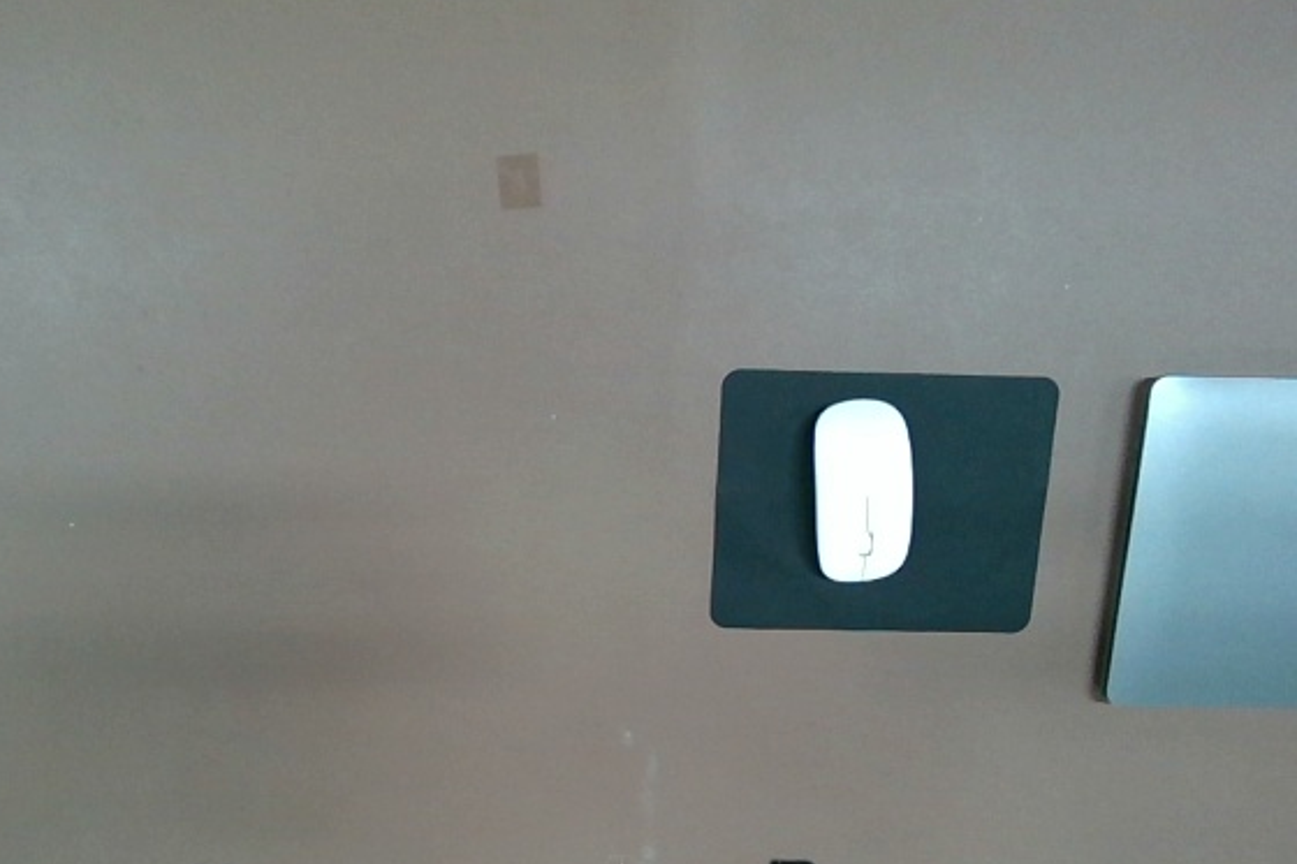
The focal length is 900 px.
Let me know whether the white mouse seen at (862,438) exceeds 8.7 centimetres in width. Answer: Nope.
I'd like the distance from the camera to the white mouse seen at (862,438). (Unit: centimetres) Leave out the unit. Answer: 53.4
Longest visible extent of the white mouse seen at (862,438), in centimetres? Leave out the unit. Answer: 11.0
